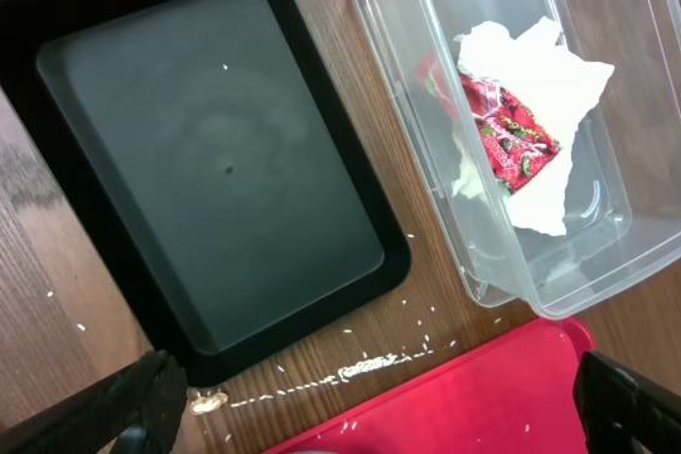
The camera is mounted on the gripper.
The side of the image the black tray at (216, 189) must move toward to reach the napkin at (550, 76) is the right.
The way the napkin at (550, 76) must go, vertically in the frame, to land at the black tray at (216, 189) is down.
